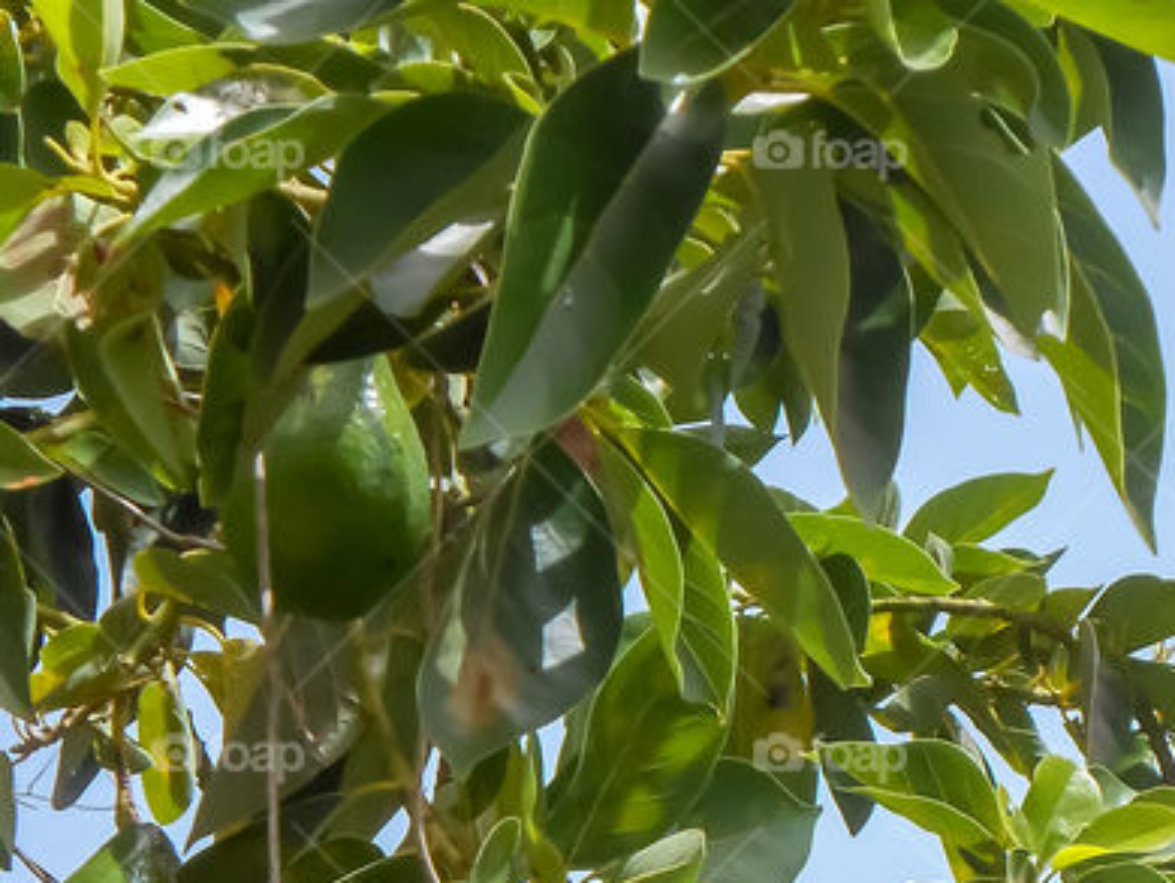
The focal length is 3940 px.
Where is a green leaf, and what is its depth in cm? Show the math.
Position in the image: (589, 242)
Endpoints: (495, 441), (655, 85)
Size in pixels = sqrt((655 - 495)**2 + (441 - 85)**2) = 390 px
Real size ~ 12.5 cm
Distance = focal length * real size / size in pixels = 3940 * 12.5 / 390 = 126.3 cm
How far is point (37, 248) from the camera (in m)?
1.384
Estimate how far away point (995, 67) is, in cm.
128.7
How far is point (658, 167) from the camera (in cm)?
127.5
